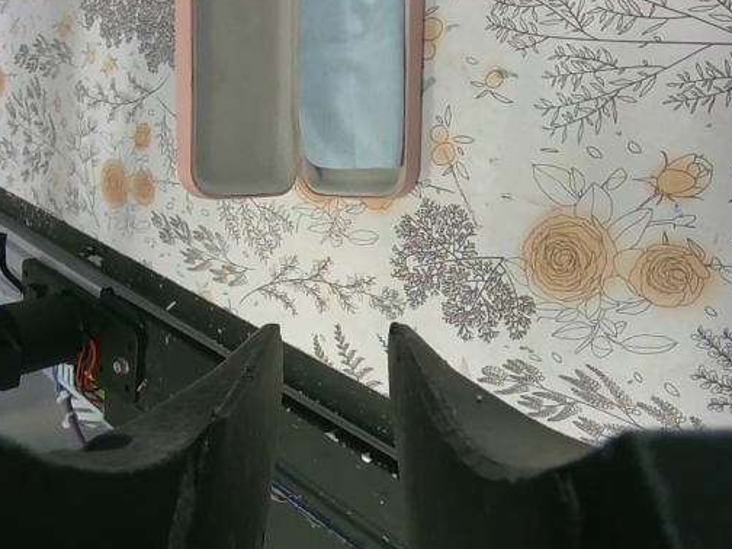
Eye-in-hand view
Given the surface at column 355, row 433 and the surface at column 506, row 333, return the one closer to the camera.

the surface at column 506, row 333

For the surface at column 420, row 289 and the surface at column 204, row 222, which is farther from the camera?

the surface at column 204, row 222

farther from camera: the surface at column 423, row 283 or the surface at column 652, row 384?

the surface at column 423, row 283

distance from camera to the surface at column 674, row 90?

22.6 centimetres

